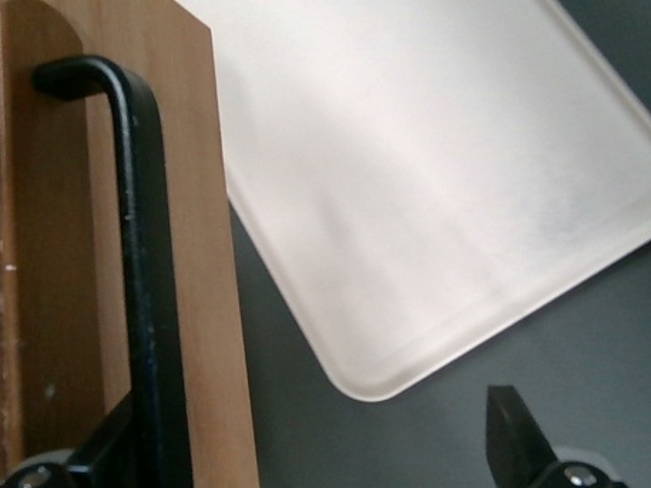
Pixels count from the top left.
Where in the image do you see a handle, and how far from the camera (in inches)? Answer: (147, 292), 5 inches
